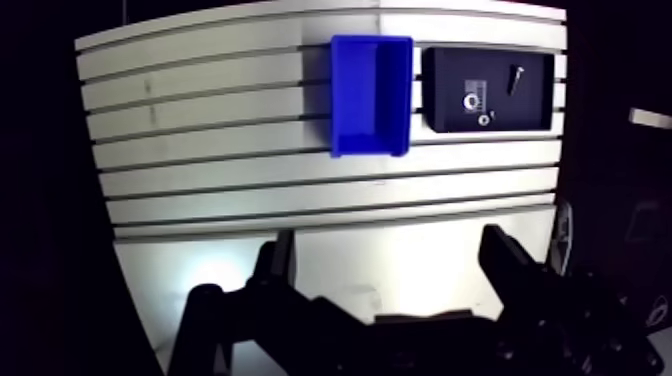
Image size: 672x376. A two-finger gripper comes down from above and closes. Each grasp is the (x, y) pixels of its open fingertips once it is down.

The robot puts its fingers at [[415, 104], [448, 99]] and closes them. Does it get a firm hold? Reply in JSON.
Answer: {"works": true}

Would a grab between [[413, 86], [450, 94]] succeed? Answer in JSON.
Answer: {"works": true}

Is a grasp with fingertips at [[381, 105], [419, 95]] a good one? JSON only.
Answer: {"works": true}

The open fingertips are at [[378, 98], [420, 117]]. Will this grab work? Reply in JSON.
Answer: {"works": true}

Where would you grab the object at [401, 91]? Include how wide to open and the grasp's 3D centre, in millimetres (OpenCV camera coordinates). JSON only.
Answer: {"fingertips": [[317, 121], [347, 95]], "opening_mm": 53, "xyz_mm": [15, -110, 502]}

